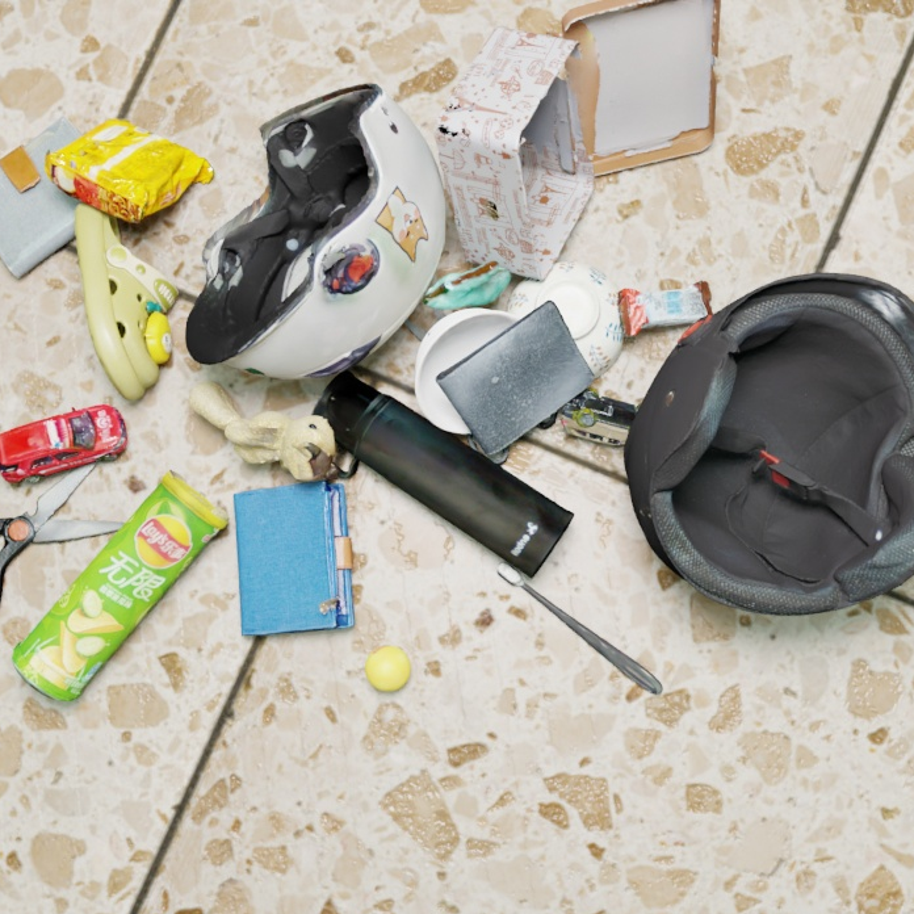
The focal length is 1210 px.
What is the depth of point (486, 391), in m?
1.095
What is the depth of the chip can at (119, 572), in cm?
106.8
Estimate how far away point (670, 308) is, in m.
1.060
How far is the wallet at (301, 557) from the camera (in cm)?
107.8
